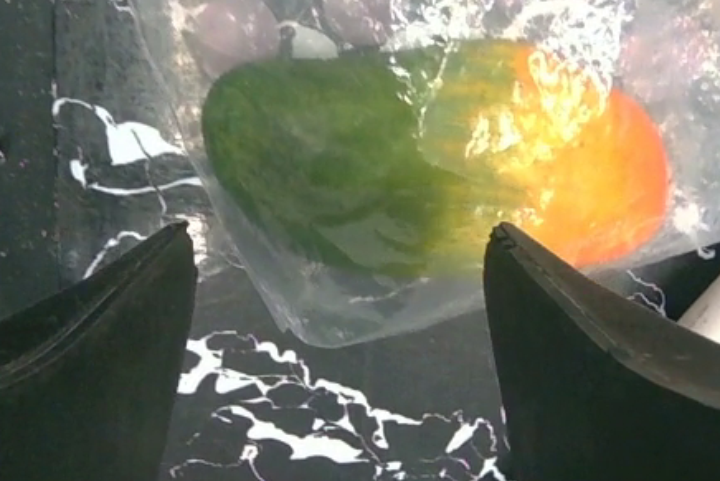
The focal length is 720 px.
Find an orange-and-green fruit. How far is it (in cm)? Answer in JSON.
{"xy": [382, 151], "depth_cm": 17.2}
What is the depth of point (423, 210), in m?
0.171
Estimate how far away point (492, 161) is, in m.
0.169
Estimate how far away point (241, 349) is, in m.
0.234
